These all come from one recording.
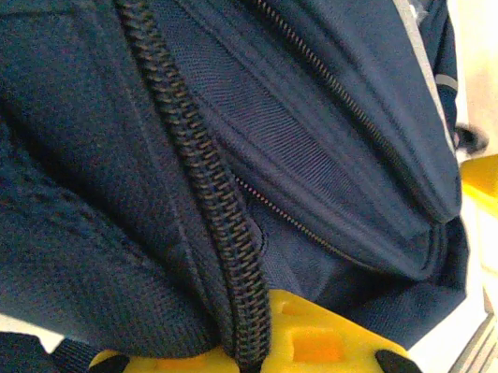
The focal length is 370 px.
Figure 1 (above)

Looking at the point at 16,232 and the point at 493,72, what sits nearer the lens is the point at 16,232.
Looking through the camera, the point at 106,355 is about 6.5 cm away.
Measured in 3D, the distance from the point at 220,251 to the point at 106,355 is 2.9 cm.
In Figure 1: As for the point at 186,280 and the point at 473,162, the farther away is the point at 473,162.
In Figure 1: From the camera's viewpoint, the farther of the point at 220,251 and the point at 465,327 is the point at 465,327.
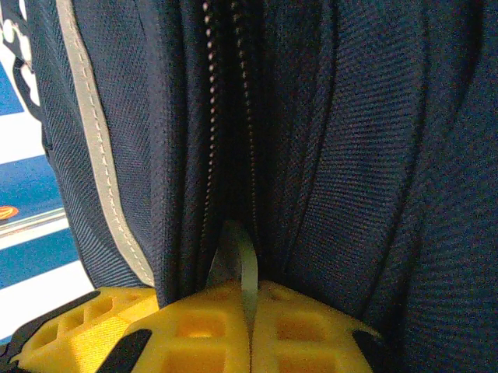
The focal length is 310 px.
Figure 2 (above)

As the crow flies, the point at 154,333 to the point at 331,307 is 4.1 cm.
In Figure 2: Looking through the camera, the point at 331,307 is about 7.3 cm away.
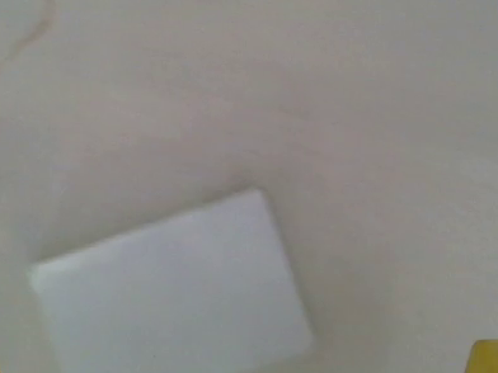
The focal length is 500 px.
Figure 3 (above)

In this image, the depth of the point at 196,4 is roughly 15.8 cm.
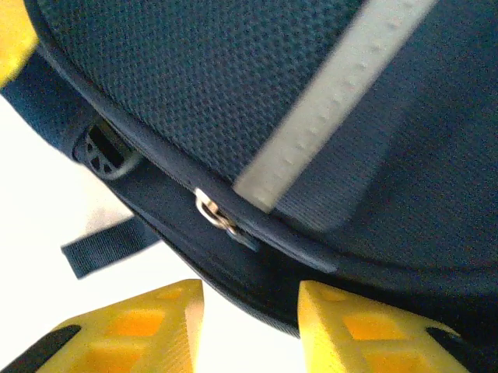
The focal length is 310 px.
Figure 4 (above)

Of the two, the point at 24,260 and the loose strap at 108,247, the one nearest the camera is the loose strap at 108,247.
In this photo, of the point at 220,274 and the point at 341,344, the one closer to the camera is the point at 341,344.
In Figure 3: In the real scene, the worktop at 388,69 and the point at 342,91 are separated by 1.6 cm, point to point.
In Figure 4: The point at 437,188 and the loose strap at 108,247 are 20.7 cm apart.
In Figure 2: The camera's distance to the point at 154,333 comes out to 6.1 cm.
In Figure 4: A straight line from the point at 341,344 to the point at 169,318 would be 3.7 cm long.
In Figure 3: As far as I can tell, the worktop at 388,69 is 15.7 cm from the camera.
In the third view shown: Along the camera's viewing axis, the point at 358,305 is 15.6 cm out.
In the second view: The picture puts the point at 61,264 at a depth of 76.9 cm.
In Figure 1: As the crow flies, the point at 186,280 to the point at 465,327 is 58.6 cm.
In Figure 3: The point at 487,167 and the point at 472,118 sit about 1.6 cm from each other.
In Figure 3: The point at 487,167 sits 15.6 cm from the camera.
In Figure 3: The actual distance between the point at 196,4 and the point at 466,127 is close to 9.3 cm.
